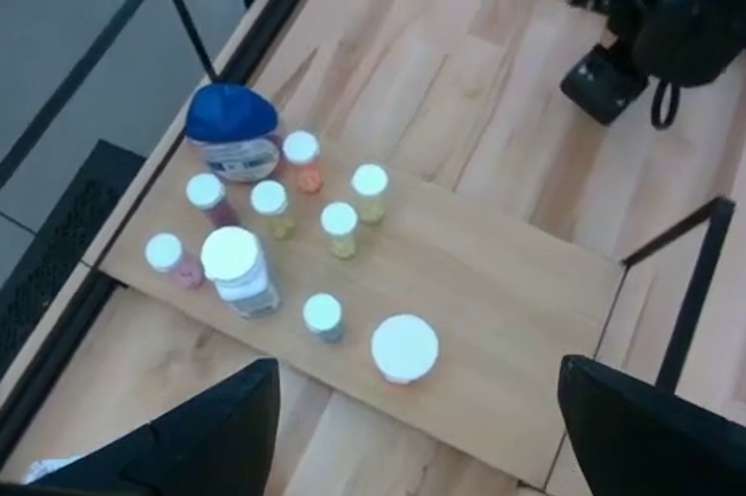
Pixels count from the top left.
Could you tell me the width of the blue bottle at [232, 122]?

70 millimetres

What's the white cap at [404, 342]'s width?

44 millimetres

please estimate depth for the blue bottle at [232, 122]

379 millimetres

